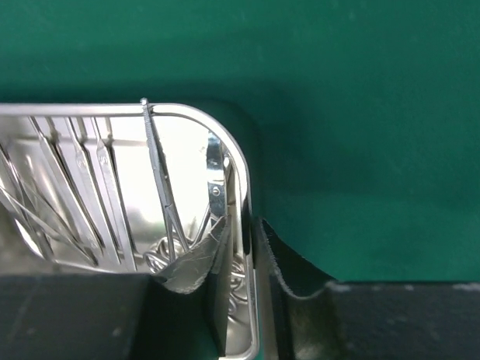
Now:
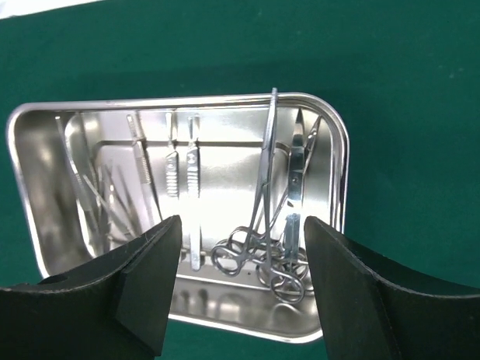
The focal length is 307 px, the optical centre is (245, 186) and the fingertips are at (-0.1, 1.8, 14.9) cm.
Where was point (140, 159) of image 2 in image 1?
[53, 159]
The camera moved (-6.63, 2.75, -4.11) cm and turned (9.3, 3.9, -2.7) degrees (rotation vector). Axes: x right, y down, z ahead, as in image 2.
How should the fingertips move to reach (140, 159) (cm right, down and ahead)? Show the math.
Match in image 1: (53, 159)
Lens distortion: small
With the camera's turn undone = (53, 159) rotated by (-9.3, -3.9, 2.7) degrees = (24, 199)
Parallax in x = 24 - 140 = -116 px
Pixels from centre = 24 - 245 = -221 px
Depth = (focal length * move right - pixels from centre * move ahead) / parallax = (307 * (-6.63) - (-221) * (-4.11)) / (-116) = (-2035.41 - 908.31) / (-116) = -2943.72 / (-116) = 25.4 cm
Right of the camera = (x - centre x) * depth / focal length = (140 - 245) * 25.4 / 307 = -8.7 cm
Down from the camera = (y - centre y) * depth / focal length = (159 - 186) * 25.4 / 307 = -2.2 cm
Offset = (right, down, depth) - fingertips = (-8.7, -2.2, 25.4) - (-0.1, 1.8, 14.9) = (-8.6, -4.0, 10.5) cm
Is that point where the fingertips would close? no
